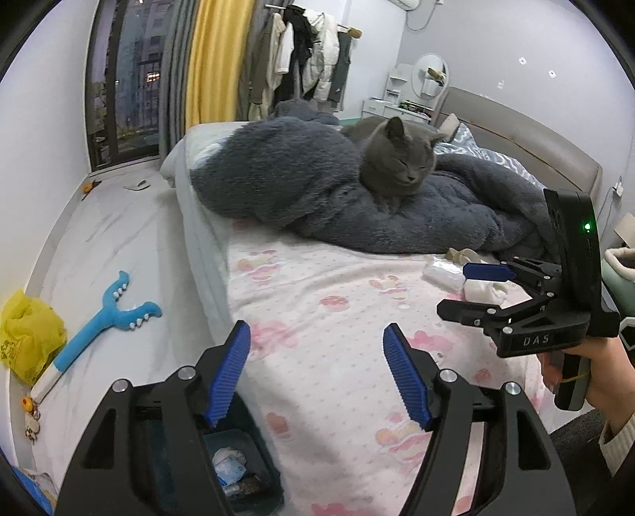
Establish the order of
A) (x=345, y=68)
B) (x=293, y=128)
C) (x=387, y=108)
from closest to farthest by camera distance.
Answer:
(x=293, y=128)
(x=345, y=68)
(x=387, y=108)

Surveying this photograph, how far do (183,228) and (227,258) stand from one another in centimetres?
89.8

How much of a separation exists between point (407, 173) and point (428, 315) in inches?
8.21

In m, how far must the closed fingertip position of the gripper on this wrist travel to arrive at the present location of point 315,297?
0.12

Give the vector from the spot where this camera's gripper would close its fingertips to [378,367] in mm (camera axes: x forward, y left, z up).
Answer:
(66, -55, -57)

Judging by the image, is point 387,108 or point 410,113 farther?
point 387,108

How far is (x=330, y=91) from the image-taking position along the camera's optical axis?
1692 millimetres

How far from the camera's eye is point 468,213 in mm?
372

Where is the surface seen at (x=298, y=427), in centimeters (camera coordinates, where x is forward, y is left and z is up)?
(17.0, 1.4, -13.6)

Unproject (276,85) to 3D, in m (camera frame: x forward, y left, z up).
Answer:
(1.389, 0.282, 1.266)

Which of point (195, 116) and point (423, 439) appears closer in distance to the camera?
point (423, 439)

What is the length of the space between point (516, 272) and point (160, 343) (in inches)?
31.90

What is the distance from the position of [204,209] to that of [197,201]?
0.06 metres

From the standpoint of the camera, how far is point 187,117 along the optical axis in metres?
1.34

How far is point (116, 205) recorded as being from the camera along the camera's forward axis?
109.1 cm

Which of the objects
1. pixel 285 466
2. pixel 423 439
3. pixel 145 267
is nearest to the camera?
pixel 423 439

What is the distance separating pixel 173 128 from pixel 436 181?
174.3 centimetres

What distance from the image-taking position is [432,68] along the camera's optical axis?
162.2 cm

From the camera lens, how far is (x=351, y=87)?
1951mm

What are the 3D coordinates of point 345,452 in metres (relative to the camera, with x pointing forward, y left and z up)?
(0.145, -0.023, -0.144)

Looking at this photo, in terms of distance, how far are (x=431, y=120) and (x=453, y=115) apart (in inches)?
14.82

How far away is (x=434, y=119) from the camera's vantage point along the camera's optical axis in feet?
5.51

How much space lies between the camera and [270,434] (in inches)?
7.69

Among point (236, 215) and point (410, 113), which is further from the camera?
point (410, 113)

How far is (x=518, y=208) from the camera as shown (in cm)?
35.8

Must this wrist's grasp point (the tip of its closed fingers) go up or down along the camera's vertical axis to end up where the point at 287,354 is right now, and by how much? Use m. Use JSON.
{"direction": "down", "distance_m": 0.047}

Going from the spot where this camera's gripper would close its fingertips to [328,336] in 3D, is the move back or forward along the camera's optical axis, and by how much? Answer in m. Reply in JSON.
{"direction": "forward", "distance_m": 0.089}
